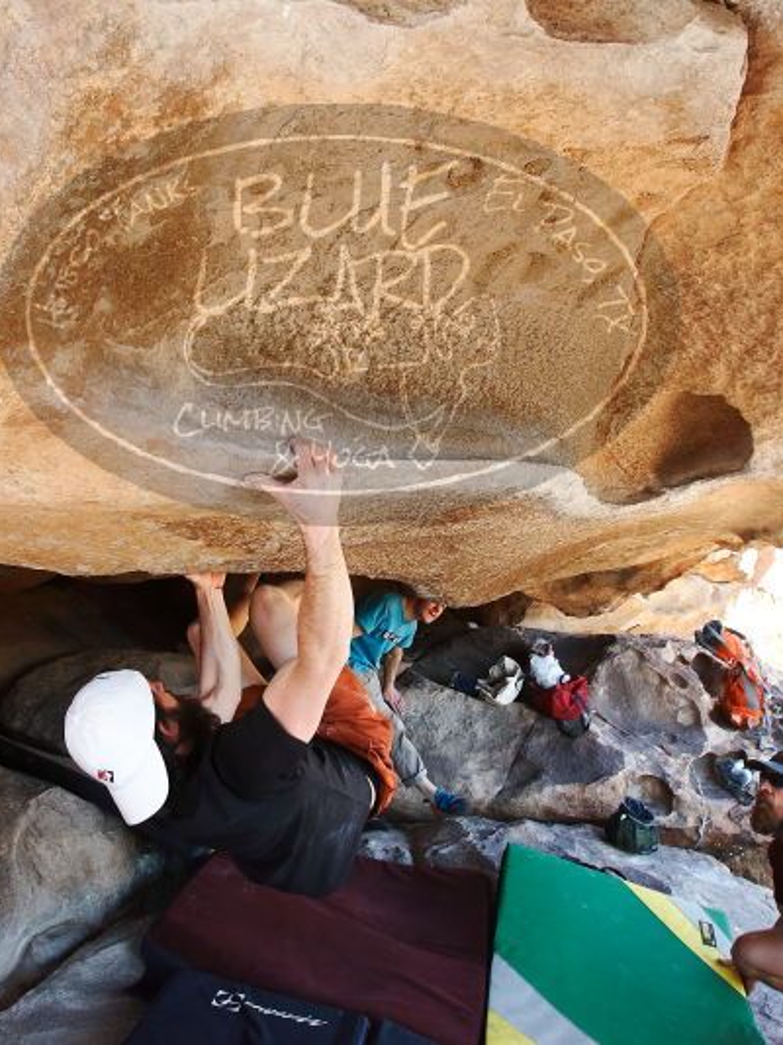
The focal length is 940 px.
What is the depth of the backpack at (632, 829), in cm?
494.9
